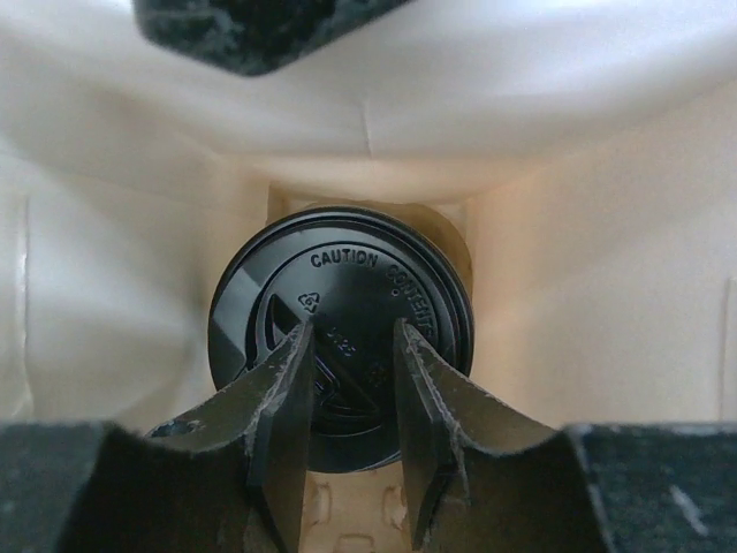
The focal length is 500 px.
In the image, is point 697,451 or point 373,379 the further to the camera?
point 373,379

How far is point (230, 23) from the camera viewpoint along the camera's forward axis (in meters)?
0.04

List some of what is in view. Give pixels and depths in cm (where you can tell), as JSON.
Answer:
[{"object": "takeout coffee", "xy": [334, 259], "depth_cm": 14.6}, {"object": "paper bag", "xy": [610, 230]}]

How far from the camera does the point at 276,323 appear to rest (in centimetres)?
14.9

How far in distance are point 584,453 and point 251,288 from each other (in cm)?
12.4

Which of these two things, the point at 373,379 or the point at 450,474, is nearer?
the point at 450,474

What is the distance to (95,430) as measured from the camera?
3.4 cm

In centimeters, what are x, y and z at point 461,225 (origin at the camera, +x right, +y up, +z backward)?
(4.2, 2.3, -22.6)

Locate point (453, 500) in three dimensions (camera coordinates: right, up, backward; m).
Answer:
(0.011, -0.030, -0.066)

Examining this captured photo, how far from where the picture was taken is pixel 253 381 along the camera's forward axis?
0.10 meters

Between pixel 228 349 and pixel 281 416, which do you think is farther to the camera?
pixel 228 349

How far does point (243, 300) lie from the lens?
14.8 cm

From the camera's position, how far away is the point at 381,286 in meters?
0.14

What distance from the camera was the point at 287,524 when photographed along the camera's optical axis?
0.315ft

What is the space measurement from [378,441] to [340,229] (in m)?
0.06

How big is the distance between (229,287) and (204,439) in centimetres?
8.7

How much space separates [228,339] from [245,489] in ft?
0.30

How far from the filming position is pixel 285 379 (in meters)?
0.10
